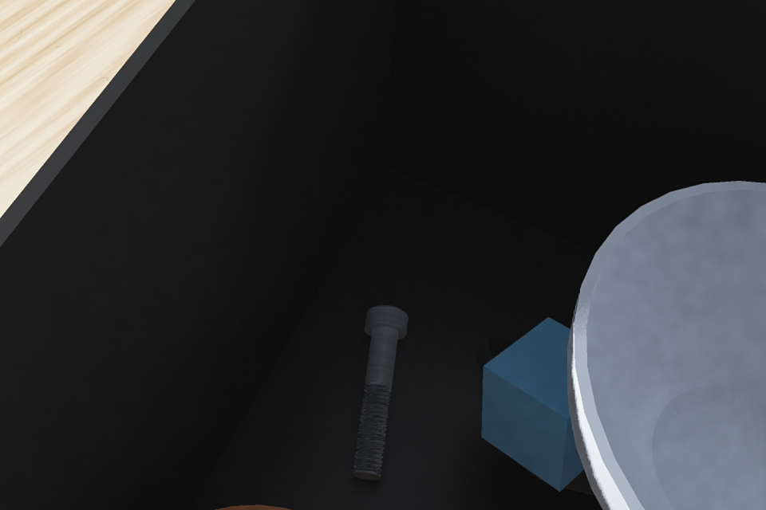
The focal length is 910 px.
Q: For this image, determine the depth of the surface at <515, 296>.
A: 41.8 centimeters
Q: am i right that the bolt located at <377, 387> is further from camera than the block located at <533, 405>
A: yep
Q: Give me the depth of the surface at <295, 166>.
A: 32.4 centimeters
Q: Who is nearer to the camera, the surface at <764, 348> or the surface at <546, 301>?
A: the surface at <764, 348>
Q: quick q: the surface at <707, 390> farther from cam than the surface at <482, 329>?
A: nope
